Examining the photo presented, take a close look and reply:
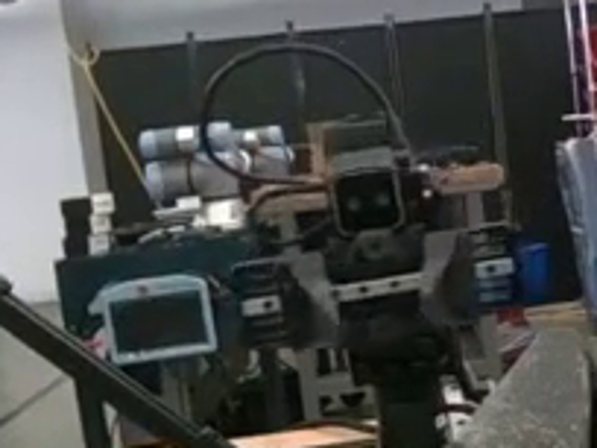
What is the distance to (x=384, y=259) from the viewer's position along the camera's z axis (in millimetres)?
597

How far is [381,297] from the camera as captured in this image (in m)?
0.612

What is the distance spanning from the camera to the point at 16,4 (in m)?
4.822

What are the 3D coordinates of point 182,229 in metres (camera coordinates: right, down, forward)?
(-0.302, 0.015, 2.742)

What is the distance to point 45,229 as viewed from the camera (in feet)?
15.780

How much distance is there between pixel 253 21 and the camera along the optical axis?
470.4 cm

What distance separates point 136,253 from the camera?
8.671 feet

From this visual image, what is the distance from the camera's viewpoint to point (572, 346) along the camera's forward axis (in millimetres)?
95

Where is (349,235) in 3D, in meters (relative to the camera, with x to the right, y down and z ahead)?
(0.035, 0.007, 0.608)

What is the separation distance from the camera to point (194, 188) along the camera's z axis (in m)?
2.831

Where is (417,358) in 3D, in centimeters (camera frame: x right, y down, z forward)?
(9.6, 10.6, 74.9)

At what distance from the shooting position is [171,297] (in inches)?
102.53
